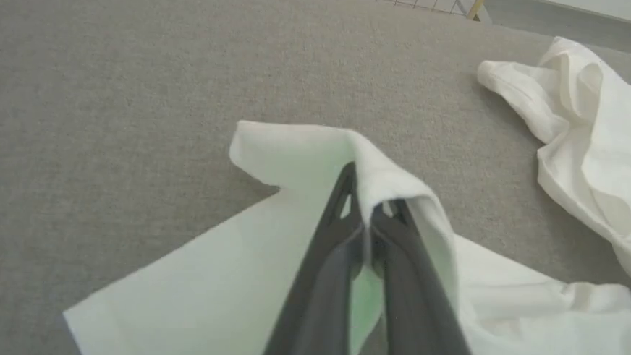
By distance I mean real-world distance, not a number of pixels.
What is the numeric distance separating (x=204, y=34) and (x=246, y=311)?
0.188m

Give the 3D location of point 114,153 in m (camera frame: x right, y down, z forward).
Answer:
(-0.103, -0.013, 0.193)

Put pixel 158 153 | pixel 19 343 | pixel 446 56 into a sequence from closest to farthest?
pixel 19 343
pixel 158 153
pixel 446 56

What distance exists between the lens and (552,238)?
7.90 inches

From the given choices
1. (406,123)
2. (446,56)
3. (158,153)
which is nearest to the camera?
(158,153)

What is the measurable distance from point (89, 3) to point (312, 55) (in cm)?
16.0

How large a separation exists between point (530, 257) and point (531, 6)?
1.160m

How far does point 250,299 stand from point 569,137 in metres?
0.215

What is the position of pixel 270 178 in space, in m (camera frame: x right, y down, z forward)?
(-0.022, 0.000, 0.181)

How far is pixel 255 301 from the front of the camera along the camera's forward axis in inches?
6.43

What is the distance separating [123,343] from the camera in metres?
0.154

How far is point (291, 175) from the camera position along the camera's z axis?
0.565ft

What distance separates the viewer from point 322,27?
27.5cm

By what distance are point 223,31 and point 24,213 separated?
0.160 m

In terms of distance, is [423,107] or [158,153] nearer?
[158,153]

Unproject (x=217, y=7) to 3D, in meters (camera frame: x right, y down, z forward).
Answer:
(-0.075, -0.130, 0.269)

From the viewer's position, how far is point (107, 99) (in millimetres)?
209

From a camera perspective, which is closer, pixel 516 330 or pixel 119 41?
pixel 516 330

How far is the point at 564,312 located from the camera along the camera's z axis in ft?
0.540

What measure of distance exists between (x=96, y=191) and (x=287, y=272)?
100 mm

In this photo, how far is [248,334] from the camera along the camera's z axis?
0.508 ft

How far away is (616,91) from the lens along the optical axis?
20.9 cm
